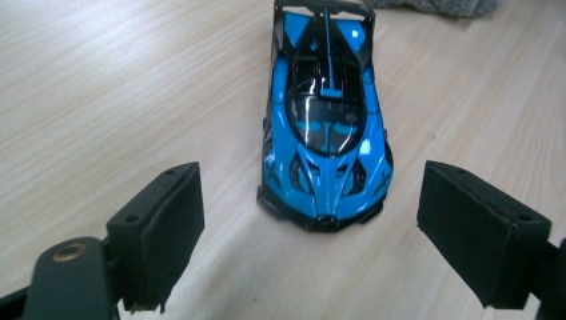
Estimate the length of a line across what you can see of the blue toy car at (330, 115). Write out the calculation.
True size ≈ 6.2 cm
Endpoints: (267, 115), (381, 115)
Apparent size = 381 - 267 = 114 px
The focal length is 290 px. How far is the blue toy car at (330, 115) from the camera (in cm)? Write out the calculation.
Depth = focal length · true size / apparent size = 290 · 6.2 / 114 = 15.8 cm
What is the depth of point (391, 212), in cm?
16.1
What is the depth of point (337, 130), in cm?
15.1
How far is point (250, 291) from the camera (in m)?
0.13
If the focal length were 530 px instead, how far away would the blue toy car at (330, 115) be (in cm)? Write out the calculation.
Depth = focal length · true size / apparent size = 530 · 6.2 / 114 = 28.8 cm
